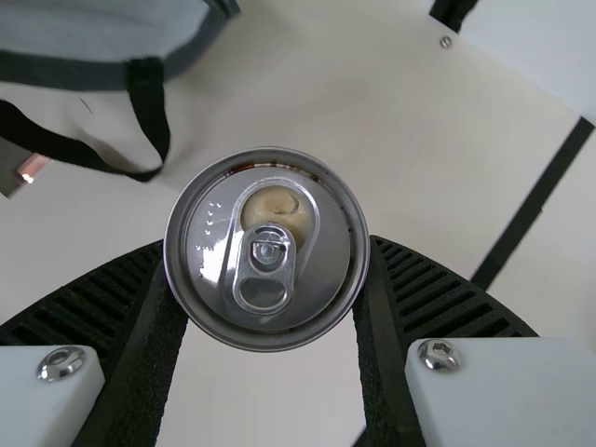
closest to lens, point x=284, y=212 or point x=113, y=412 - Point x=113, y=412.
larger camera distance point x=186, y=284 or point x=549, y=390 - Point x=186, y=284.
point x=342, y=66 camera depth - 0.385m.
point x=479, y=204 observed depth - 0.356m.
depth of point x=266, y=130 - 0.366m.
